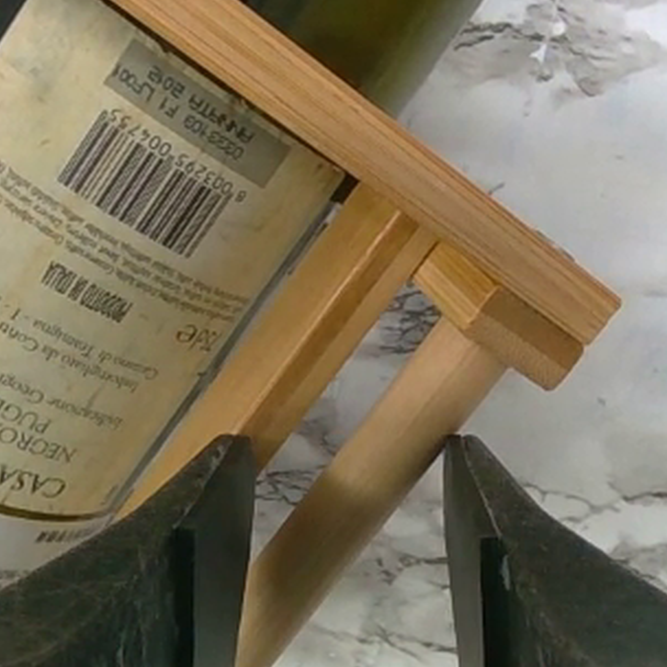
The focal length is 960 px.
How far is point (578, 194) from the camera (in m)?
0.296
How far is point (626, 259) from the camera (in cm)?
29.0
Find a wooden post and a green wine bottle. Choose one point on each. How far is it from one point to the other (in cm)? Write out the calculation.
Wooden post: pixel (453, 371), depth ≈ 14.0 cm
Green wine bottle: pixel (60, 231), depth ≈ 13.8 cm
Difference across the image ≈ 6.1 cm
Depth difference = 14.0 - 13.8 = 0.2 cm
Straight-line distance = √(difference across the image² + depth difference²) = √(6.1² + 0.2²) = 6.1 cm
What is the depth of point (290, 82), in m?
0.113
